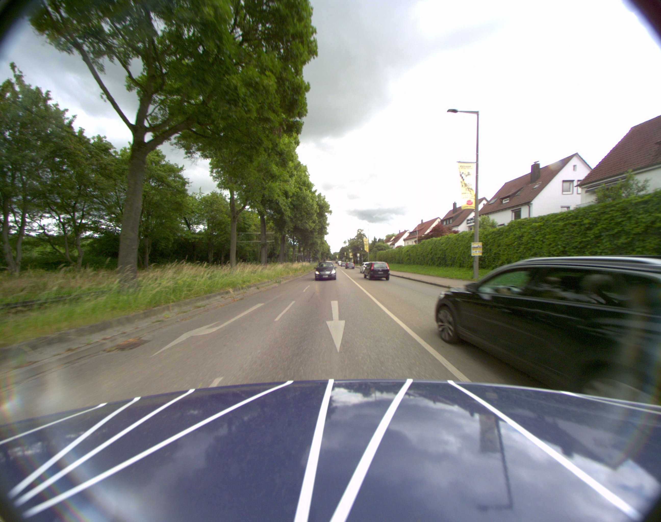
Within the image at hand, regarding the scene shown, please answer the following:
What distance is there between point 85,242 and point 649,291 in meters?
32.0

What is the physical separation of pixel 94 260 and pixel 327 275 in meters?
21.2

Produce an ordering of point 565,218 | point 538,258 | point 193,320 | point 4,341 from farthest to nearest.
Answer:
point 538,258 → point 565,218 → point 193,320 → point 4,341

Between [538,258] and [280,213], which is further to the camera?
[280,213]

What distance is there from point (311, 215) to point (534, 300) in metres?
22.6

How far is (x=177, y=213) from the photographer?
94.1 feet

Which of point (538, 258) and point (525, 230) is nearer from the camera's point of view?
point (538, 258)

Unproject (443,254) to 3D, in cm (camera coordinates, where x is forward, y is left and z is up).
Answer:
(2297, -1104, 93)

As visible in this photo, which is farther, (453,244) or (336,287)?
(453,244)

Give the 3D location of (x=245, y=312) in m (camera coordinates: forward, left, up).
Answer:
(8.09, 2.99, -1.69)

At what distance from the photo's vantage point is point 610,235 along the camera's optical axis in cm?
931

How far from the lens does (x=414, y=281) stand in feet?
61.9

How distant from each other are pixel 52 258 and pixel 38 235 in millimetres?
2888

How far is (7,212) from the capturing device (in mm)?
13681

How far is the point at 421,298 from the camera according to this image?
34.0 feet

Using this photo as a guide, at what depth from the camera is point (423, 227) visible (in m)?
61.7

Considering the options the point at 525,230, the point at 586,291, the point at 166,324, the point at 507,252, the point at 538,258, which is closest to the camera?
the point at 586,291

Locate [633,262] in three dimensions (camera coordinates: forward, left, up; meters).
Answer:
(8.53, -11.08, 0.04)

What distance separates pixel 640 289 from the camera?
5.74 ft

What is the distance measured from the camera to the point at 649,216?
27.1 ft

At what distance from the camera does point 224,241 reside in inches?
1545

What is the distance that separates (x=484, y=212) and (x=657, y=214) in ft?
95.9

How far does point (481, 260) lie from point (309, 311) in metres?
15.2
